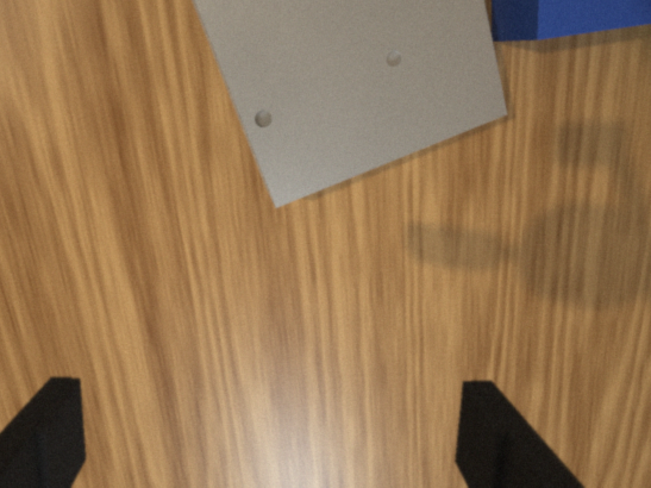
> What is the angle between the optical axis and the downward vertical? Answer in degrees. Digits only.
26
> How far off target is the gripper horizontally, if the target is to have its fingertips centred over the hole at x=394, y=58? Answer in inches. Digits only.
6
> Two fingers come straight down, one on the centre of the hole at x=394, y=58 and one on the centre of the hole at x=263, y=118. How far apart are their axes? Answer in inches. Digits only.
4
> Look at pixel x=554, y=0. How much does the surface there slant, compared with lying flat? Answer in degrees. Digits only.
0
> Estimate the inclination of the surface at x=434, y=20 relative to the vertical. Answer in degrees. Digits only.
90
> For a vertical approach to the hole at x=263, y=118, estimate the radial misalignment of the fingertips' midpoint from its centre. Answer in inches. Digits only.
2
